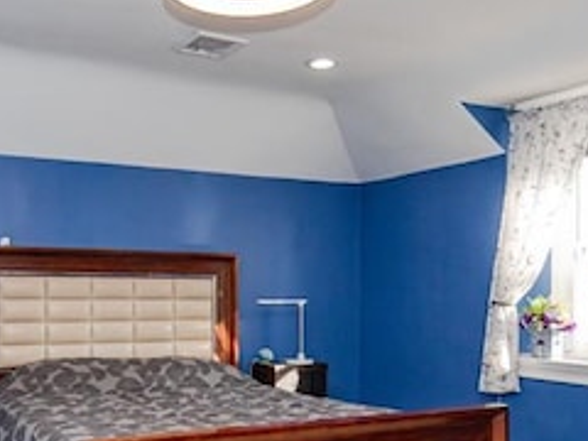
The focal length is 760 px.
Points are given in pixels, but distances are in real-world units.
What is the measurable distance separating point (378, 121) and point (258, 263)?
1.31 metres

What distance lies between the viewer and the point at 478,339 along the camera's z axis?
496cm

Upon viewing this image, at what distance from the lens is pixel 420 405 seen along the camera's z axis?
17.7 ft

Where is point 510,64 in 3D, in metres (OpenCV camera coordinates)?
(1.12, -0.80, 4.23)

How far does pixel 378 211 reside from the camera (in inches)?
233

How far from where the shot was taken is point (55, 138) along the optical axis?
15.2ft

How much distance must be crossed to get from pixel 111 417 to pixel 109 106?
2072 mm

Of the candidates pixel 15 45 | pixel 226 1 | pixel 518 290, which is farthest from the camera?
pixel 518 290

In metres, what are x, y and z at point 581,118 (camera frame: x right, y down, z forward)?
(1.56, -0.54, 4.42)

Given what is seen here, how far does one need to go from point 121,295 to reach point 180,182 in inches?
36.3

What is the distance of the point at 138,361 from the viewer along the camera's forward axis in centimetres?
453

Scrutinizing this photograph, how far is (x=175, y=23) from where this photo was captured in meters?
3.69

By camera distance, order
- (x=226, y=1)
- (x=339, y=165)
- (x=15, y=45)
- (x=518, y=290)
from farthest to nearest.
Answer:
(x=339, y=165) → (x=518, y=290) → (x=15, y=45) → (x=226, y=1)

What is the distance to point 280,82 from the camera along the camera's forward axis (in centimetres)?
476

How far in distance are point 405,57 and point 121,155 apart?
190cm

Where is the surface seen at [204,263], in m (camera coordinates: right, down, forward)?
(-0.62, 0.30, 5.19)

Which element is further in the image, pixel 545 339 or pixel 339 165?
pixel 339 165

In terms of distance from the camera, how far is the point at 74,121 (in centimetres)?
458

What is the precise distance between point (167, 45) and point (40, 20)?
668 mm

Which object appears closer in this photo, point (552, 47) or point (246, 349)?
point (552, 47)

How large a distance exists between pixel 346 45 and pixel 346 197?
2.12m

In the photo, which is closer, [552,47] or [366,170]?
[552,47]

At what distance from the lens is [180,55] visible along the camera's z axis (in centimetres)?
416
